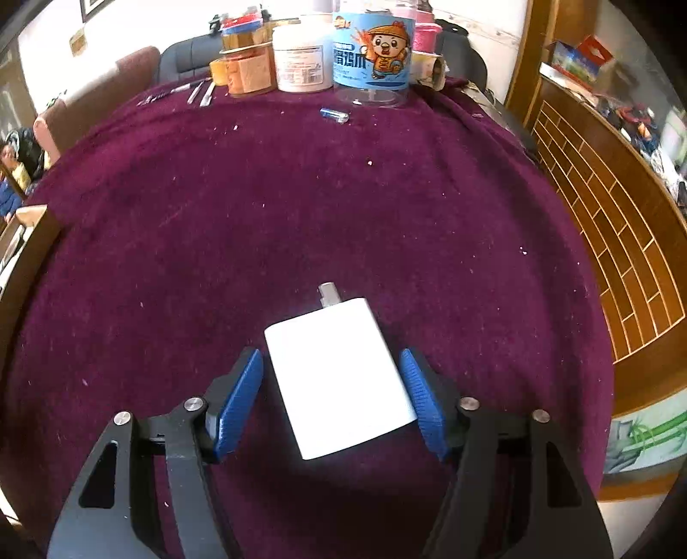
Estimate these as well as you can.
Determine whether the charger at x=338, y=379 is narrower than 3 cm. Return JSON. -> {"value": false}
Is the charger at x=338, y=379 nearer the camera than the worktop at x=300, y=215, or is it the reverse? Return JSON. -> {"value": "charger"}
